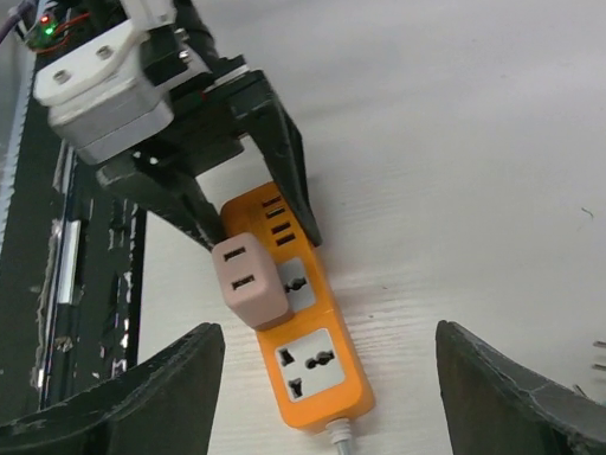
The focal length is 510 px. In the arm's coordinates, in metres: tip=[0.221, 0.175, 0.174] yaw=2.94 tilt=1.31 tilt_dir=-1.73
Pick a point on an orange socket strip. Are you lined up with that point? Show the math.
Orange socket strip: at (309, 344)
Spot straight below the gripper: (378, 415)
Error right in the picture ~ -0.035 m
Error up in the picture ~ 0.037 m
Picture right, in the arm's axes = (cos(yaw), sin(yaw)) = (cos(2.94), sin(2.94)) = (-0.980, 0.200)
Picture up, in the arm's axes = (-sin(yaw), cos(yaw)) = (-0.200, -0.980)
Move = error right * picture right + error up * picture up = -0.035 * (-0.980, 0.200) + 0.037 * (-0.200, -0.980) = (0.027, -0.043) m
New position = tip + move = (0.221, 0.175) + (0.027, -0.043) = (0.248, 0.132) m
Distance to move = sqrt(0.027**2 + (-0.043)**2) = 0.051 m
Lined up (within 0.02 m)? 0.051 >= 0.02, so no
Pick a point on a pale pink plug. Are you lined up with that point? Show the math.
Pale pink plug: at (250, 282)
Spot straight below the gripper: (378, 415)
Error right in the picture ~ -0.058 m
Error up in the picture ~ 0.058 m
Picture right, in the arm's axes = (cos(yaw), sin(yaw)) = (cos(2.94), sin(2.94)) = (-0.980, 0.200)
Picture up, in the arm's axes = (-sin(yaw), cos(yaw)) = (-0.200, -0.980)
Move = error right * picture right + error up * picture up = -0.058 * (-0.980, 0.200) + 0.058 * (-0.200, -0.980) = (0.045, -0.068) m
New position = tip + move = (0.221, 0.175) + (0.045, -0.068) = (0.266, 0.107) m
Distance to move = sqrt(0.045**2 + (-0.068)**2) = 0.082 m
Lined up (within 0.02 m)? 0.082 >= 0.02, so no
